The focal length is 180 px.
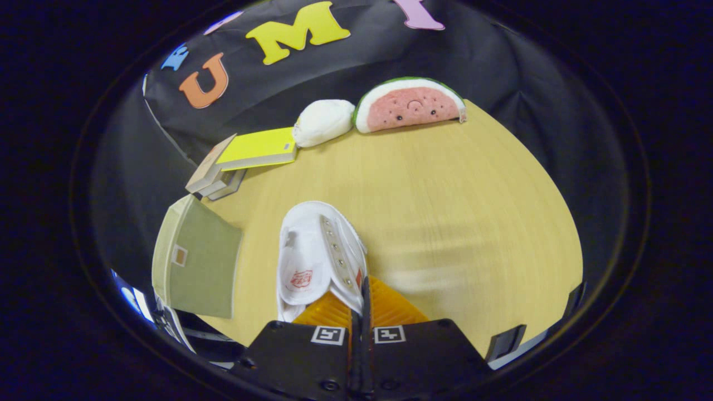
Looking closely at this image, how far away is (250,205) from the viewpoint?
43.4cm

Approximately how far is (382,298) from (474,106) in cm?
64.9

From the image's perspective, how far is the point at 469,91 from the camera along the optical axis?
0.519 m

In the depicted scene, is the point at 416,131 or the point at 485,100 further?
the point at 485,100

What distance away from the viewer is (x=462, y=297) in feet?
0.552

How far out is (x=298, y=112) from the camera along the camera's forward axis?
0.630 meters

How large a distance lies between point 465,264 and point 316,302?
0.193m

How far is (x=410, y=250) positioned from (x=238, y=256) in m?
0.384

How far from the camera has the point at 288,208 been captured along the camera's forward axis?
37.7cm

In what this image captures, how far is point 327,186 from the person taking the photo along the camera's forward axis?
0.380 metres

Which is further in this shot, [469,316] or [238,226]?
[238,226]

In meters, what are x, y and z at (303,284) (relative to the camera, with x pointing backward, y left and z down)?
(-0.112, 0.041, 0.066)

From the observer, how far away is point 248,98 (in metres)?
0.517

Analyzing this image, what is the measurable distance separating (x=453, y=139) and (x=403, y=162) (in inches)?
5.70

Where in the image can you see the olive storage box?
(195, 262)

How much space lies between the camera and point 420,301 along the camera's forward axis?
0.611 ft

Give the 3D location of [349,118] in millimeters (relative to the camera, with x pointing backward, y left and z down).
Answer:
(-437, 33, -271)

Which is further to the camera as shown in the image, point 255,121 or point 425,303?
point 255,121
